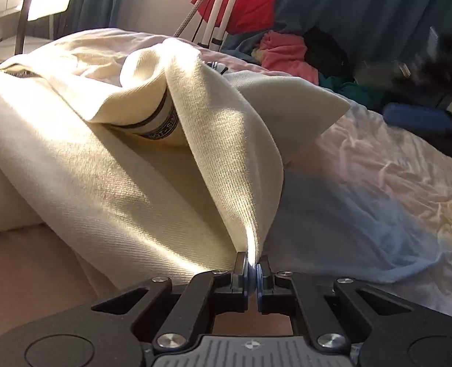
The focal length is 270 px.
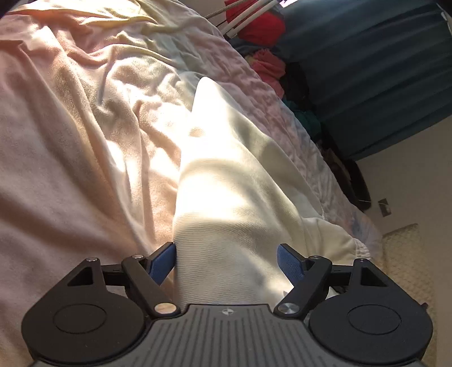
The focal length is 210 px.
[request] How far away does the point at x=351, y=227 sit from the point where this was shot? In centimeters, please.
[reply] 87.5
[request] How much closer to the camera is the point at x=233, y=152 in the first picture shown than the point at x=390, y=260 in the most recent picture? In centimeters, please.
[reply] 99.3
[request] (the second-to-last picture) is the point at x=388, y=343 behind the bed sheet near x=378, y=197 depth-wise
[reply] No
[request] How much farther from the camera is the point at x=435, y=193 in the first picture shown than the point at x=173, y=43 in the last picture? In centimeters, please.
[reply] 19.8
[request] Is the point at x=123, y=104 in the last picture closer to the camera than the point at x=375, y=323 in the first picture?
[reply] No
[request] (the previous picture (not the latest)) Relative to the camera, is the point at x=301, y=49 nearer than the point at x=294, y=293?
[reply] No
